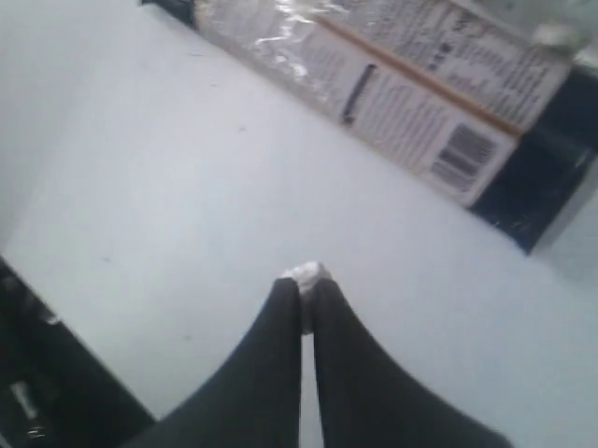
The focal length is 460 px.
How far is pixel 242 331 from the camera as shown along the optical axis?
1.059ft

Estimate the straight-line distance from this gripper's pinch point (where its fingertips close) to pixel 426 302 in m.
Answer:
0.179

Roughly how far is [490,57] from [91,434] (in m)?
0.397

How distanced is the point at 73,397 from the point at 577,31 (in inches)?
17.14

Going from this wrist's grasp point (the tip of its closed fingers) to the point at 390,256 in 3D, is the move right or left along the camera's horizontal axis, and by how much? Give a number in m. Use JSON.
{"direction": "right", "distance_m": 0.058}

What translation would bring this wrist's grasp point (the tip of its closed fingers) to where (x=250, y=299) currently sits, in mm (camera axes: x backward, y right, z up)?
(-199, -32, -35)

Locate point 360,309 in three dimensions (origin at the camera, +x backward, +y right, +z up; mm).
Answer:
(-293, 40, -67)

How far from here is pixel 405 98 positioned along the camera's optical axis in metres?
0.263

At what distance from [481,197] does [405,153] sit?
4.9 centimetres

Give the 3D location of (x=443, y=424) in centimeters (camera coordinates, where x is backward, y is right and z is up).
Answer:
(-6.6, 2.1, -3.2)

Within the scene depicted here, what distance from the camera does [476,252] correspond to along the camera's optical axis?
268 millimetres

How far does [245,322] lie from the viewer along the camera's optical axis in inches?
12.66

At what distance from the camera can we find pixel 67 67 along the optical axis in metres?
0.368

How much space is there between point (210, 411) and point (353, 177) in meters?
0.235

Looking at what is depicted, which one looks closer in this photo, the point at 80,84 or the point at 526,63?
the point at 526,63

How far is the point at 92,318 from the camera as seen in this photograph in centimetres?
37.0

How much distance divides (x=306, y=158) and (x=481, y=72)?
11.4 cm

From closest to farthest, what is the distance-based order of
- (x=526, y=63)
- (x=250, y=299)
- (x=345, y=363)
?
(x=345, y=363), (x=526, y=63), (x=250, y=299)

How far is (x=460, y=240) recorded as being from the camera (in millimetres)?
271

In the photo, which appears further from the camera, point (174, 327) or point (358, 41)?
point (174, 327)

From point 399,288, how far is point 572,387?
104 mm

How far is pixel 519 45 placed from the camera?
0.252 m

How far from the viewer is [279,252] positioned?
310 mm

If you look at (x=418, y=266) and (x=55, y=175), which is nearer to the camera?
(x=418, y=266)

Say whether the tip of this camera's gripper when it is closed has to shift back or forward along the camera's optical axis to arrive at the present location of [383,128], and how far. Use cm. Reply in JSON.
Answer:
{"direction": "forward", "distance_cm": 15.2}

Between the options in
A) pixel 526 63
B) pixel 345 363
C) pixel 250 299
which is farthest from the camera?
pixel 250 299

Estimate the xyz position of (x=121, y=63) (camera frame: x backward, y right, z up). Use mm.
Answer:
(-349, -132, 105)
